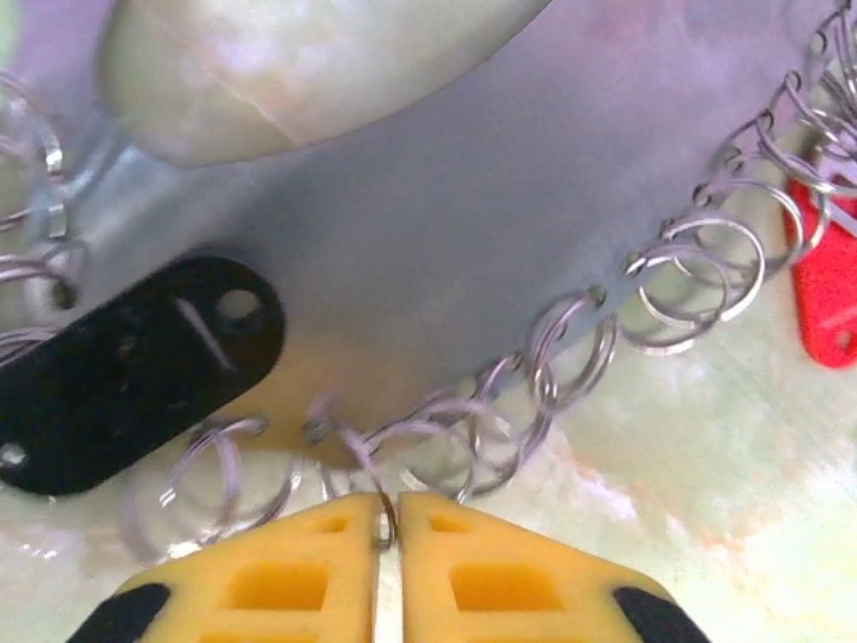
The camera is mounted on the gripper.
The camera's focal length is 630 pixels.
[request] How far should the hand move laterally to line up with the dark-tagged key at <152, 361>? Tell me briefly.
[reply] My estimate is 35 mm left.
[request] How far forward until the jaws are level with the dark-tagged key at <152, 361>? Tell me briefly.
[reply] About 6 mm along the axis.
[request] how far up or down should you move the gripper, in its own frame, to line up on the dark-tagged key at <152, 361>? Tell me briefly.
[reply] Looks like 18 mm up.
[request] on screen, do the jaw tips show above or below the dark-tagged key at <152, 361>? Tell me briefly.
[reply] In the photo, the jaw tips are below the dark-tagged key at <152, 361>.
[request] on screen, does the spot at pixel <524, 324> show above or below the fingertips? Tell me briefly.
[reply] The spot at pixel <524, 324> appears above the fingertips in the image.
